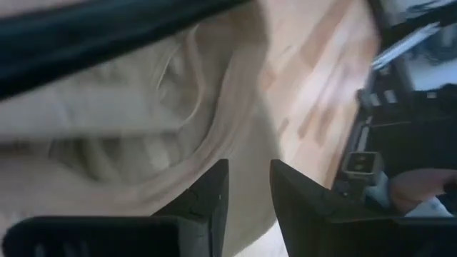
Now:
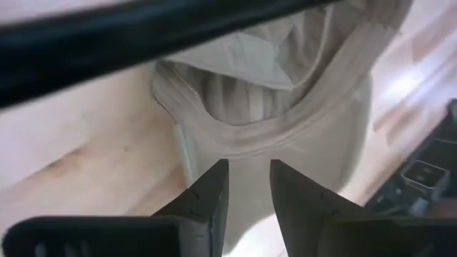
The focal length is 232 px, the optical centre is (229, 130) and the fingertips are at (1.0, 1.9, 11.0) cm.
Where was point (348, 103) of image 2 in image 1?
[250, 120]
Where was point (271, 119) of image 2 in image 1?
[182, 162]
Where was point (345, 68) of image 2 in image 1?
[236, 90]
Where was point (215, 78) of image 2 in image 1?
[90, 144]
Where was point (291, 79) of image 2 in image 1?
[181, 115]
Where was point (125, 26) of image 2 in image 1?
out of view
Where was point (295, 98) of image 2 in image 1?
[201, 133]
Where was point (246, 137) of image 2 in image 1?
[155, 192]
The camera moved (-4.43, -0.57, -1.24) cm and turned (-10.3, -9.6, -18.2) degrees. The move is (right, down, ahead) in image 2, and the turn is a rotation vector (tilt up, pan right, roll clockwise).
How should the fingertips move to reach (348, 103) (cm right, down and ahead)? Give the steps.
Same point in image 1: (250, 120)
Lens distortion: small
Without the rotation = (250, 120) rotated by (10.3, 9.6, 18.2) degrees = (300, 91)
Shift in x = 300 - 348 = -48 px
Pixels from centre = 300 - 229 = 71 px
Depth = (focal length * move right - pixels from centre * move ahead) / shift = (232 * (-4.43) - 71 * (-1.24)) / (-48) = (-1027.76 - (-88.04)) / (-48) = -939.72 / (-48) = 19.6 cm
Right of the camera = (x - centre x) * depth / focal length = (348 - 229) * 19.6 / 232 = 10.1 cm
Down from the camera = (y - centre y) * depth / focal length = (103 - 130) * 19.6 / 232 = -2.3 cm
Offset = (right, down, depth) - fingertips = (10.1, -2.3, 19.6) - (1.0, 1.9, 11.0) = (9.1, -4.2, 8.6) cm
Is that point where the fingertips would close? no
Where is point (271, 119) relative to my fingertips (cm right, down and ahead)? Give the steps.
Same point in image 1: (182, 162)
Lens distortion: small
Without the rotation = (182, 162) rotated by (10.3, 9.6, 18.2) degrees = (220, 111)
Shift in x = 220 - 271 = -51 px
Pixels from centre = 220 - 229 = -9 px
Depth = (focal length * move right - pixels from centre * move ahead) / shift = (232 * (-4.43) - (-9) * (-1.24)) / (-51) = (-1027.76 - 11.16) / (-51) = -1038.92 / (-51) = 20.4 cm
Right of the camera = (x - centre x) * depth / focal length = (271 - 229) * 20.4 / 232 = 3.7 cm
Down from the camera = (y - centre y) * depth / focal length = (119 - 130) * 20.4 / 232 = -1.0 cm
Offset = (right, down, depth) - fingertips = (3.7, -1.0, 20.4) - (1.0, 1.9, 11.0) = (2.7, -2.9, 9.4) cm
Is that point where the fingertips would close? no
